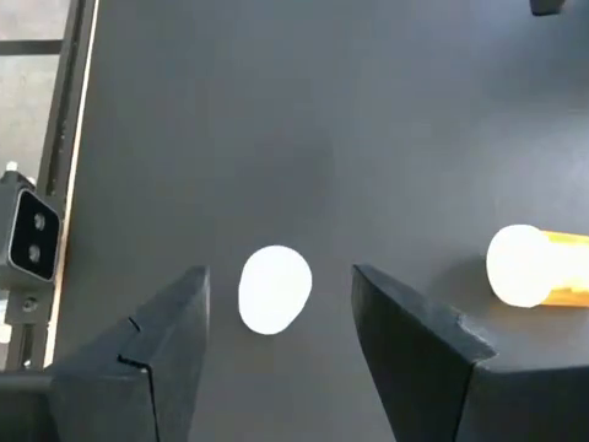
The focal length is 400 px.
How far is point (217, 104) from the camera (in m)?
0.291
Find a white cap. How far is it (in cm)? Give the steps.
Position in the image: (522, 271)
Opposite edges: (511, 226), (531, 306)
Span in pixels = sqrt((531 - 511)^2 + (306 - 226)^2) = 82 px
Physical span ≈ 4.5 cm
Distance = focal length * physical span / span in pixels = 400 * 4.5 / 82 = 22.0 cm
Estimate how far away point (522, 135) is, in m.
0.293
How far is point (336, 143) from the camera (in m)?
0.282
